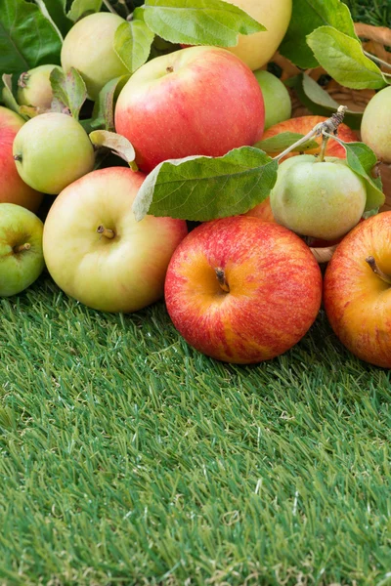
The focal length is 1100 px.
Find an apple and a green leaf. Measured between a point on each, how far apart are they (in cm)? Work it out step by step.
Apple: pixel (242, 288), depth ≈ 50.9 cm
Green leaf: pixel (207, 186), depth ≈ 52.2 cm
Offset across the image ≈ 5.2 cm
Depth offset = 52.2 - 50.9 = 1.3 cm
Straight-line distance = √(offset across the image² + depth offset²) = √(5.2² + 1.3²) = 5.4 cm
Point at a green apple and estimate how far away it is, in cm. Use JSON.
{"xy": [318, 196], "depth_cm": 51.4}
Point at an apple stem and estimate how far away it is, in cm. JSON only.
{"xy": [318, 131], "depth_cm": 52.6}
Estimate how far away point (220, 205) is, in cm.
52.8
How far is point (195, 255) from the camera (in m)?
0.53
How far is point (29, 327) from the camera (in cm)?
57.5
